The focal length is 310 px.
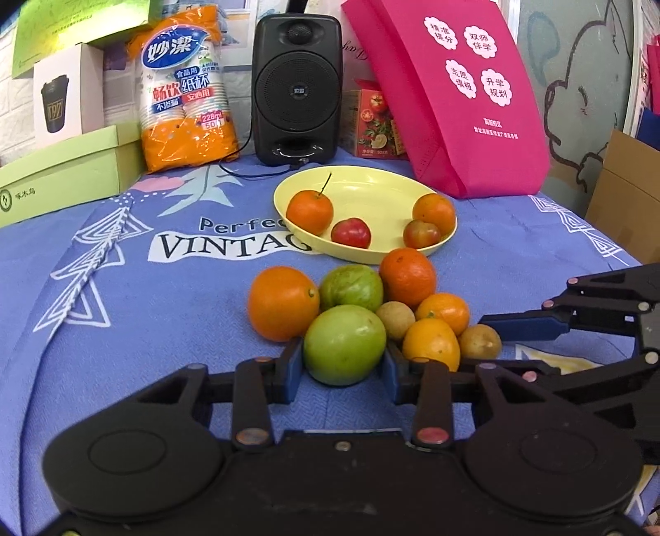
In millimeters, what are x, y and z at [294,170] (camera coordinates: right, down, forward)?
(-62, -138, 398)

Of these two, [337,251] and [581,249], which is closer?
[337,251]

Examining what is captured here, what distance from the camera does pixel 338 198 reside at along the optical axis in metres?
0.334

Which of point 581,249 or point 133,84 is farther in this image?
point 133,84

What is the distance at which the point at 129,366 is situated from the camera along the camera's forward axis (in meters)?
0.136

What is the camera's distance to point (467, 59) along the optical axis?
0.386 metres

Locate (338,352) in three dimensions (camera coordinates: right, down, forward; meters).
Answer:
(-0.001, 0.034, 0.129)

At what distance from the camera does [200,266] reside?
0.217 m

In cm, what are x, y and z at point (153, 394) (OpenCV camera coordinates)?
(-5.4, 3.5, 7.2)

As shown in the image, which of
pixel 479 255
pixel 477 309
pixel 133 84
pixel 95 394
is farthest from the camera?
pixel 133 84

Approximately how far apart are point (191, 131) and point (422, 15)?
1.340 ft

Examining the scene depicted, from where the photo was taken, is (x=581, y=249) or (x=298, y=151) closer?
(x=581, y=249)

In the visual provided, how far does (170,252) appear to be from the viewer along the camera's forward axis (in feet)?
0.739

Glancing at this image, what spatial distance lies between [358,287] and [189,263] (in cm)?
13.5

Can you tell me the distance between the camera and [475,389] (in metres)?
0.089

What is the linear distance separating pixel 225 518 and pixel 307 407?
10.2 cm

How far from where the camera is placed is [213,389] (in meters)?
0.088

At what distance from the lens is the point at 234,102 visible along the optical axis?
1.480 feet

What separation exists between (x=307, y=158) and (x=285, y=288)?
31.3 centimetres

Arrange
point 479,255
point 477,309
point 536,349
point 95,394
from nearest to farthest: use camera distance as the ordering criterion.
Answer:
1. point 95,394
2. point 536,349
3. point 477,309
4. point 479,255

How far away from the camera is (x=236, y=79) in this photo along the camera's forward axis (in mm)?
427

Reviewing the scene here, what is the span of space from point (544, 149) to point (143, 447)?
63.3cm

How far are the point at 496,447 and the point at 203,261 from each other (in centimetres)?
22.5
